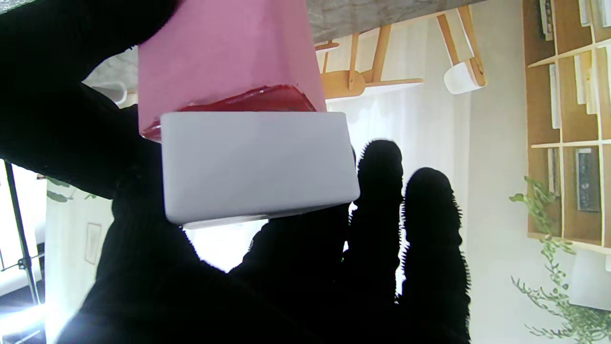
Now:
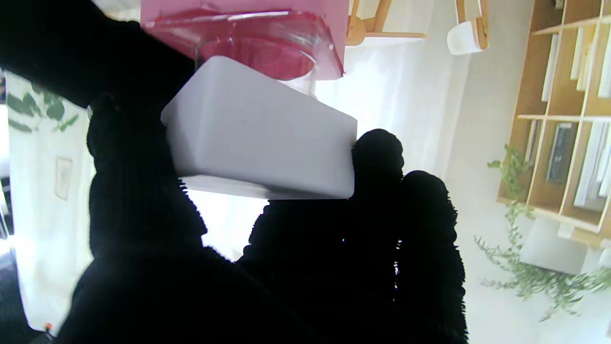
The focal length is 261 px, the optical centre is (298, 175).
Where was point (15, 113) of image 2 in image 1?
[53, 185]
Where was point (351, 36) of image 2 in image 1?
[352, 88]
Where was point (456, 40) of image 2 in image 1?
[453, 80]
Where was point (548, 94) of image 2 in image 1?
[558, 121]
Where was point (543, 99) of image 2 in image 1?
[554, 127]
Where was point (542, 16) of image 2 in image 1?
[534, 50]
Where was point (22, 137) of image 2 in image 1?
[57, 206]
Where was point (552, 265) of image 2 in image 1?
[607, 305]
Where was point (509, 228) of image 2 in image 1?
[548, 265]
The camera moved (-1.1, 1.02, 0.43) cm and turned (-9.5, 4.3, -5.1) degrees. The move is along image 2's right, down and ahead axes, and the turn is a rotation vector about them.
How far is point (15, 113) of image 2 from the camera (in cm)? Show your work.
Match in image 1: (53, 185)
Lens distortion: too large to triangulate
Depth by eye ~ 85.0 cm
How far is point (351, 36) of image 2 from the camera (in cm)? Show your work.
Match in image 1: (352, 88)
Lens distortion: small
With the camera's turn undone = (352, 88) rotated by (9.5, -4.3, 5.1) degrees = (345, 43)
Disparity in y = 43 - 36 = 7 px, too small to triangulate
Depth by eye ~ 44.1 cm
